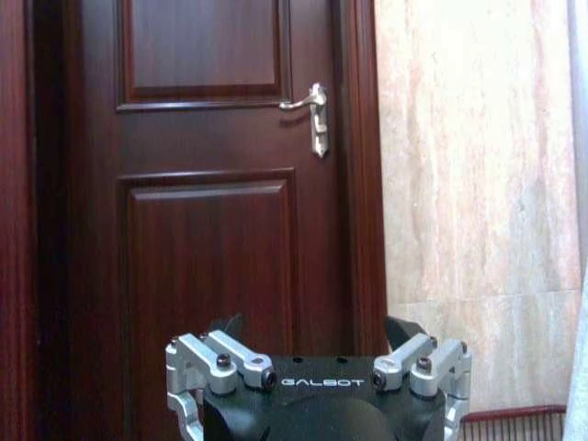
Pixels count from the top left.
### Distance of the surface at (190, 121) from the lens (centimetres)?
Looks like 77.1 centimetres.

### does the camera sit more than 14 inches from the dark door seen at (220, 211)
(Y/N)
Y

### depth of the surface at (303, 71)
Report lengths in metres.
The depth is 0.795 metres.

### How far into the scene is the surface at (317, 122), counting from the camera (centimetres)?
Somewhere near 78.3 centimetres.

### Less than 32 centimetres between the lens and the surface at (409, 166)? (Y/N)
N

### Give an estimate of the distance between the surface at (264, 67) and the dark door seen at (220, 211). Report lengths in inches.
My estimate is 12.1 inches.

